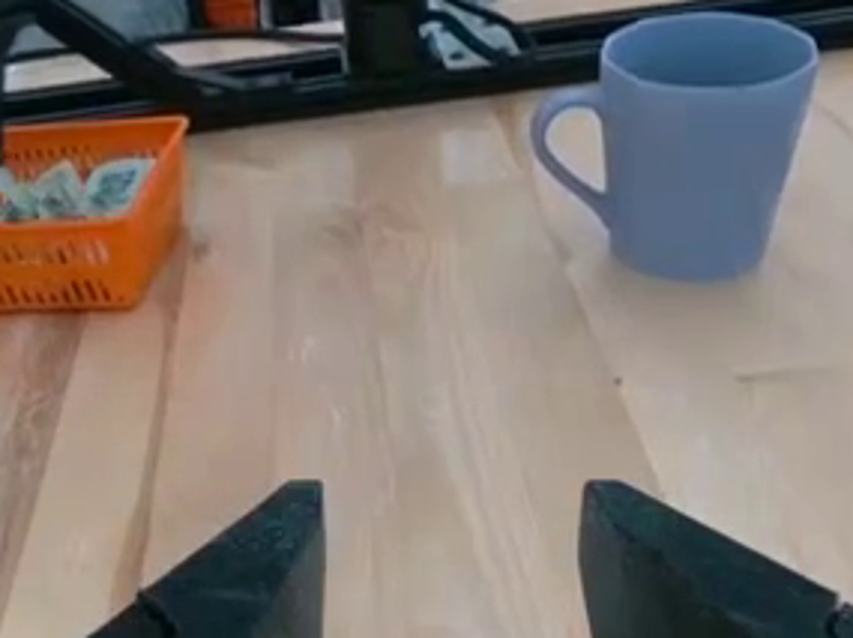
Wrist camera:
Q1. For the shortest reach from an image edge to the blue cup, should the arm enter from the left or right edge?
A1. right

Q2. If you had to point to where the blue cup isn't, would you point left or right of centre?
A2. left

